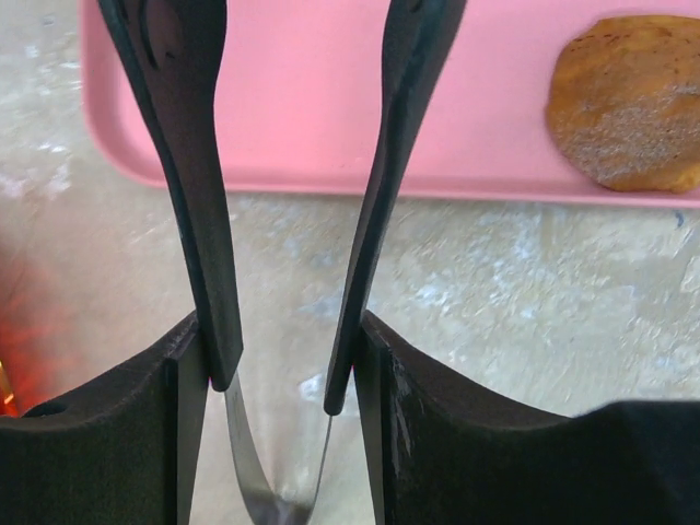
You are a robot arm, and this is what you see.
**Question:** From the camera's view, which way would the brown pastry seen at (643,114) have to be slid to move it away from the gripper, left or right?
(A) left
(B) right
**Answer:** B

**Question:** If only the right half of the picture were kept, would the brown pastry seen at (643,114) be cropped out?
(A) yes
(B) no
**Answer:** B

